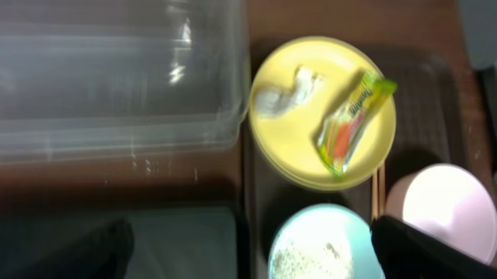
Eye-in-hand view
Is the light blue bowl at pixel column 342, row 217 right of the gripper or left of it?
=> right
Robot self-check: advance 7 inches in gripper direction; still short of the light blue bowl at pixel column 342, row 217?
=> No
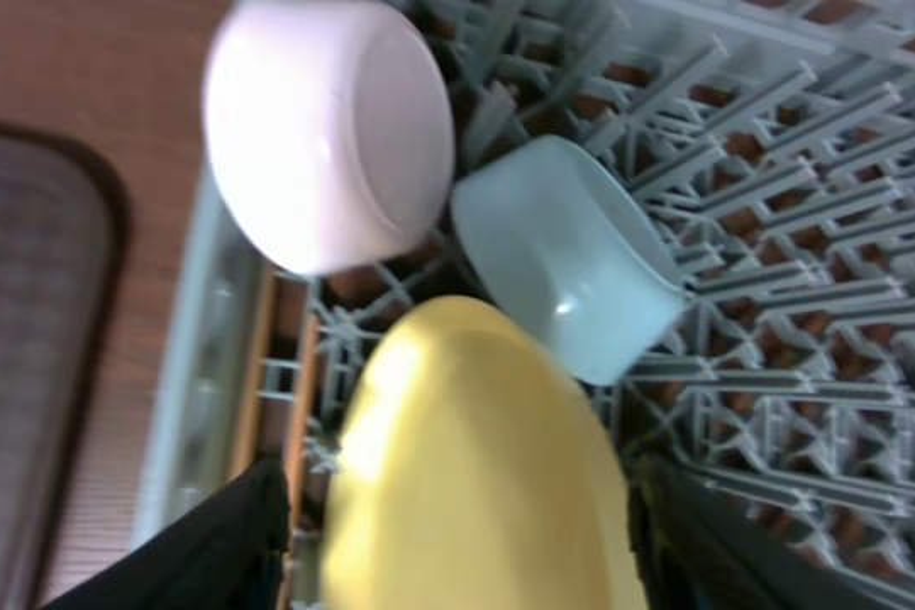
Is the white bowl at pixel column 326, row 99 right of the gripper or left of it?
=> left
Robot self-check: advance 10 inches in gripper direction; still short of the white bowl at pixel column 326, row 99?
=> No
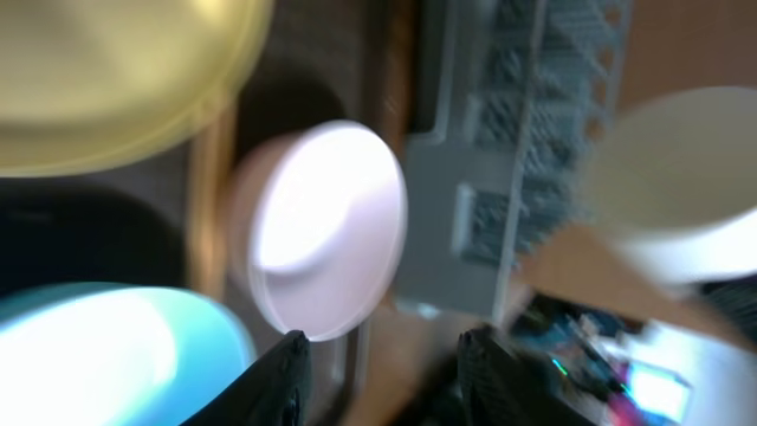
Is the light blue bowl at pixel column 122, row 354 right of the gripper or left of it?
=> left
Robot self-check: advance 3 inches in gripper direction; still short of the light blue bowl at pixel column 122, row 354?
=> No
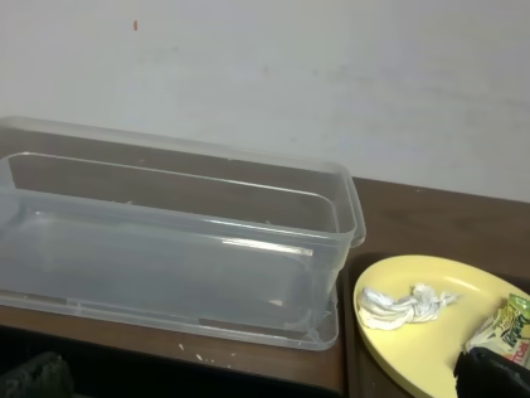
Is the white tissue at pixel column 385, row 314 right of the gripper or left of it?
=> right
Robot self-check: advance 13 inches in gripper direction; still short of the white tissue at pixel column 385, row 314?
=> No
